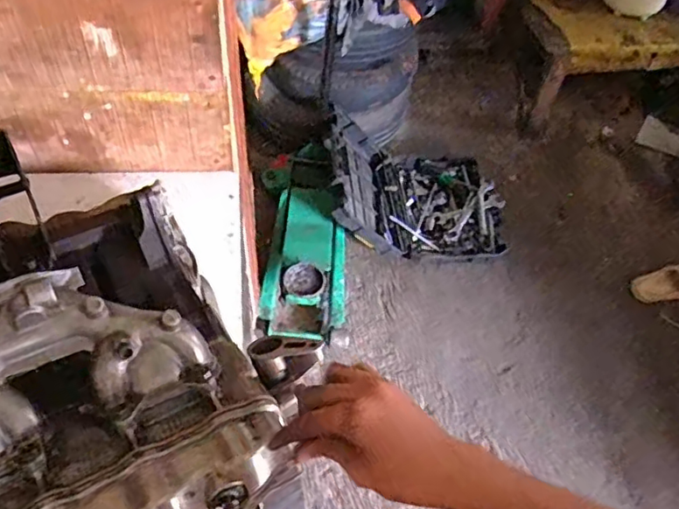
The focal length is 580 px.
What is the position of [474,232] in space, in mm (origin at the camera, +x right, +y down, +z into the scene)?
(412, -68, 1774)

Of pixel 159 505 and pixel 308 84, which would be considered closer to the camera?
pixel 159 505

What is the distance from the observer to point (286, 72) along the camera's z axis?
1.754 meters

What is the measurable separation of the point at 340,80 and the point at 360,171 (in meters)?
0.271

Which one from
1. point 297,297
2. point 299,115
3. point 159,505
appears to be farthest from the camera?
point 299,115

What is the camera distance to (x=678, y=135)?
6.928ft

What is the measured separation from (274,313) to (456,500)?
1.172 meters

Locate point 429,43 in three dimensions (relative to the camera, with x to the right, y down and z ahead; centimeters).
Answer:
(34.2, -80.7, 222.0)

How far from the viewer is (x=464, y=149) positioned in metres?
2.269

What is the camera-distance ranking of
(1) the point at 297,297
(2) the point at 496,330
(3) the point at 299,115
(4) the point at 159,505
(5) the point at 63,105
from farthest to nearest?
1. (3) the point at 299,115
2. (2) the point at 496,330
3. (1) the point at 297,297
4. (5) the point at 63,105
5. (4) the point at 159,505

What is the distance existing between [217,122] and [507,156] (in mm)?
1547

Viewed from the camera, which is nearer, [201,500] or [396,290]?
[201,500]

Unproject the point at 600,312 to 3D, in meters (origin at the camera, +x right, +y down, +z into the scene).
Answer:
(0.825, 0.184, 1.847)

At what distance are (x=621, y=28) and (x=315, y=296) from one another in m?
1.321

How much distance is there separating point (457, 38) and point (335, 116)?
744mm

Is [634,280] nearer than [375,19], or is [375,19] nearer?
[375,19]

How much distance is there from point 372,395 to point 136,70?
2.133ft

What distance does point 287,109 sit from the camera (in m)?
1.837

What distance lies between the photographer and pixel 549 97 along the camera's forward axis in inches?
82.20

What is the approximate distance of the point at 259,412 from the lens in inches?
19.74

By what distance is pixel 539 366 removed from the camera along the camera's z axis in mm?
1643

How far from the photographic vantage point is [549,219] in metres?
2.184

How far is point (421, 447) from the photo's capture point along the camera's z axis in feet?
1.320
